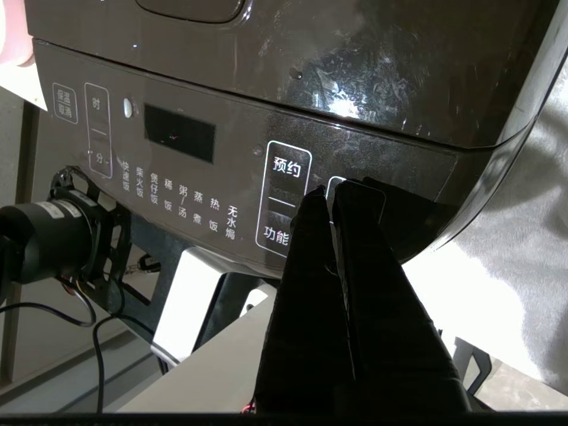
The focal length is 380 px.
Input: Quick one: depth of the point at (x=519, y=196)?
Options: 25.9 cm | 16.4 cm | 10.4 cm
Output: 25.9 cm
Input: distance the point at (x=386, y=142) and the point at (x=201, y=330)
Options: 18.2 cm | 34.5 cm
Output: 34.5 cm
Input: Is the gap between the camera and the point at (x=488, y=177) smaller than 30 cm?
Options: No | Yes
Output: Yes
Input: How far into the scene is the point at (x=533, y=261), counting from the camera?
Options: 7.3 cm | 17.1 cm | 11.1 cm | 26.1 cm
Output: 26.1 cm
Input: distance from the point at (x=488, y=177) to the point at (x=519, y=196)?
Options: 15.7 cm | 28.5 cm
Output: 15.7 cm
